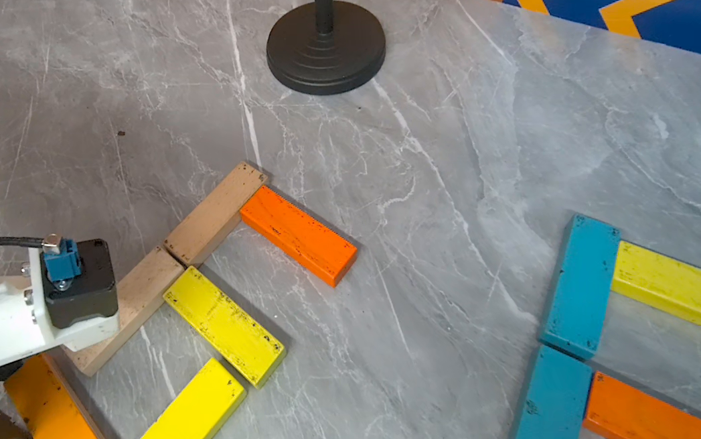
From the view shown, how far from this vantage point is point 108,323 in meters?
0.23

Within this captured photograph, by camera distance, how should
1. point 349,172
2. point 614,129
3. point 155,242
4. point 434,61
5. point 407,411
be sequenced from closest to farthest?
point 407,411 → point 155,242 → point 349,172 → point 614,129 → point 434,61

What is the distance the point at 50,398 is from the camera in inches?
10.37

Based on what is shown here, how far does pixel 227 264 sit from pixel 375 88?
0.679 feet

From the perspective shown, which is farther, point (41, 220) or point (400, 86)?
point (400, 86)

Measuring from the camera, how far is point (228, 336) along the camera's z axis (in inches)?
11.24

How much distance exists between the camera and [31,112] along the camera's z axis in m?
0.41

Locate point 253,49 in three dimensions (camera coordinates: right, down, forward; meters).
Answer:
(-0.101, -0.162, 0.453)

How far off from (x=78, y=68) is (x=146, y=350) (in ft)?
1.01

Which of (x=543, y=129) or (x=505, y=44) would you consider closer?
(x=543, y=129)

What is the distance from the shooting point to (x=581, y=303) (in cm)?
30.3

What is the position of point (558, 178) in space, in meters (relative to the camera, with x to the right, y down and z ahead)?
(0.157, -0.029, 0.372)

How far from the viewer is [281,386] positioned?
285 mm

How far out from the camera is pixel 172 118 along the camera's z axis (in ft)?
1.33

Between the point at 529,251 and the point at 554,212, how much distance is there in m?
0.04

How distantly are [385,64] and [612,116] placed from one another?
0.20 meters

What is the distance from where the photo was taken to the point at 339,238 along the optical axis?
1.064ft

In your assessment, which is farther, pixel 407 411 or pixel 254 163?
pixel 254 163

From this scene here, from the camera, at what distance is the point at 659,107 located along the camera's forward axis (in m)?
0.41

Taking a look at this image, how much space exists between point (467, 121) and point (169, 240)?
0.26 meters

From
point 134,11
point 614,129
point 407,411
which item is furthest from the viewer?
point 134,11

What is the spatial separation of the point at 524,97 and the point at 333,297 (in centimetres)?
24.2

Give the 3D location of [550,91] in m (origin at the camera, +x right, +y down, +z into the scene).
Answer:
(0.170, -0.104, 0.421)
